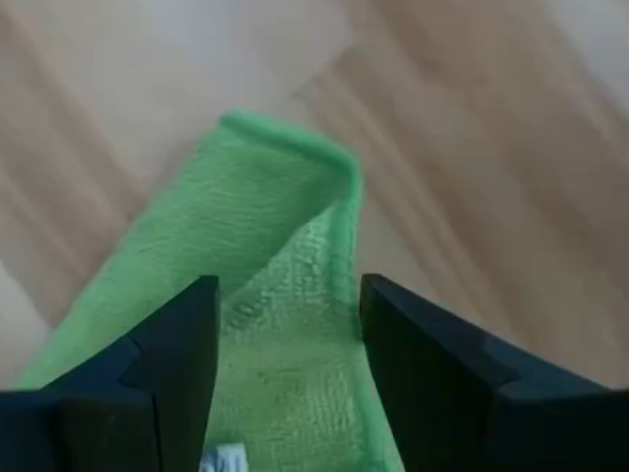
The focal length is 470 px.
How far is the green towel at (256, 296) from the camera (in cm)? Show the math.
Physical size ~ 8.9 cm
Opposite edges: (208, 430), (316, 134)
Size in pixels = sqrt((316 - 208)**2 + (430 - 134)**2) = 315 px
Distance from the camera = focal length * physical size / size in pixels = 470 * 8.9 / 315 = 13.3 cm
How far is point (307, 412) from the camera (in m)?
0.128
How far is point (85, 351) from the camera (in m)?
0.141
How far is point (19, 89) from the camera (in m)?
0.139
